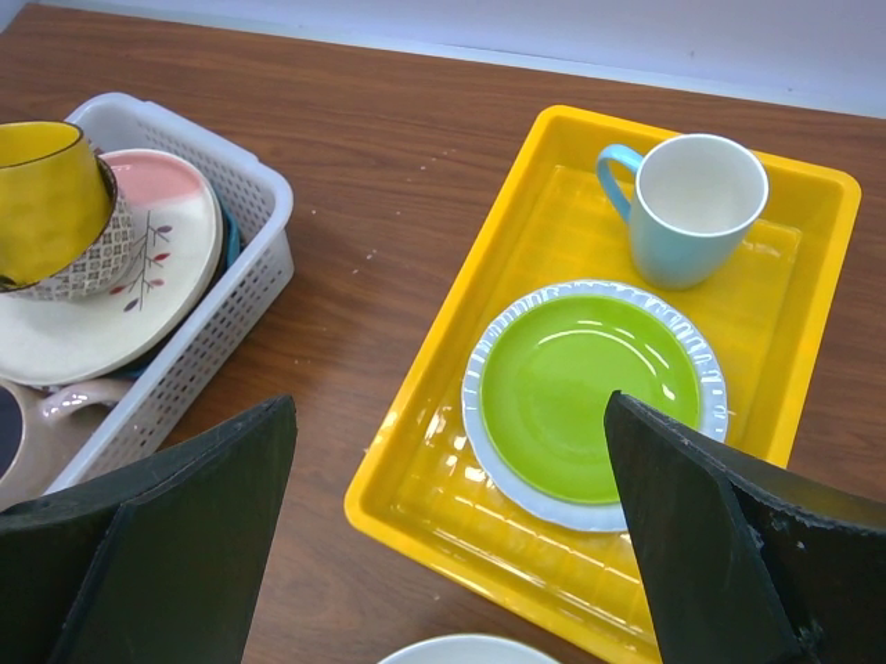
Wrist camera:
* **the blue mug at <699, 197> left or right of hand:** Right
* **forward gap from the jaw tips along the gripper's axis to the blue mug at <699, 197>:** 9.9 inches
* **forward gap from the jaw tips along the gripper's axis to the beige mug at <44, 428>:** 4.0 inches
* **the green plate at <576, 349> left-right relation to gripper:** Right
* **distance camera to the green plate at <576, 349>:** 16.2 inches
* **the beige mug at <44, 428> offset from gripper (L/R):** Left 10.7 inches
